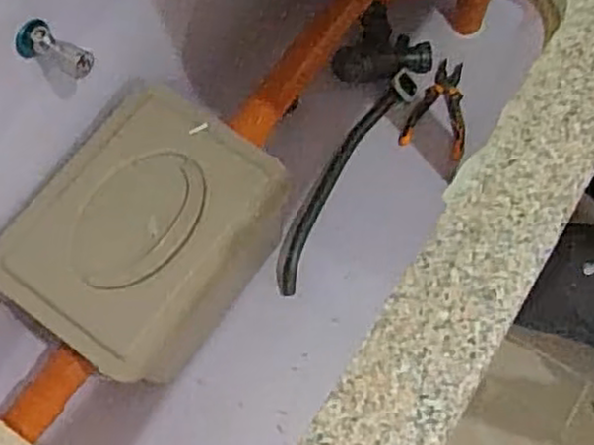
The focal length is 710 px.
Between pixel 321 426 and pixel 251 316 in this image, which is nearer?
pixel 321 426

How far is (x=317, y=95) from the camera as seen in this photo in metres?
1.239

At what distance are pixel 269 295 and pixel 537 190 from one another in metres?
0.757

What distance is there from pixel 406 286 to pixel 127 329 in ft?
1.823

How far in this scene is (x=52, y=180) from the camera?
2.999ft

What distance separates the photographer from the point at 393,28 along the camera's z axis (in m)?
1.252

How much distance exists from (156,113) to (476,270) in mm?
653

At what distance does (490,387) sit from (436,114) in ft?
1.581

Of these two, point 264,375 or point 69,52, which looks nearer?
point 69,52

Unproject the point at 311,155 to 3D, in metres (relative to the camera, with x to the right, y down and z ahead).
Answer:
(0.026, -0.118, 1.232)

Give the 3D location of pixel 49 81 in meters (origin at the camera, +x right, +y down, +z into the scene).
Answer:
(-0.294, -0.168, 0.846)

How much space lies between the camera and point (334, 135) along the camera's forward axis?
4.048 ft

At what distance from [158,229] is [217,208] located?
0.081m

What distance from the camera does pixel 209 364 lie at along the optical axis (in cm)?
111.8

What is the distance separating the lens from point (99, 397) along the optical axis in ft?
3.625

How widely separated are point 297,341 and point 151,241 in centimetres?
31.8

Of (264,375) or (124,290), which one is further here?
(264,375)

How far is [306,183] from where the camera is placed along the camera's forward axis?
121.9 cm

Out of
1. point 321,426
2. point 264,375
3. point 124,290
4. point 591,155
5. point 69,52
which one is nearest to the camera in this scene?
point 321,426

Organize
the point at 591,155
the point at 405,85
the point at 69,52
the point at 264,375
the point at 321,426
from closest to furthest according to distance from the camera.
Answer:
the point at 321,426 → the point at 591,155 → the point at 69,52 → the point at 264,375 → the point at 405,85

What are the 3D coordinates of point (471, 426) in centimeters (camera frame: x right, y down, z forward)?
(29.7, 34.9, 120.1)

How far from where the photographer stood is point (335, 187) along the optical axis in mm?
1215

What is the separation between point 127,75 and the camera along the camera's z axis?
94.1 cm
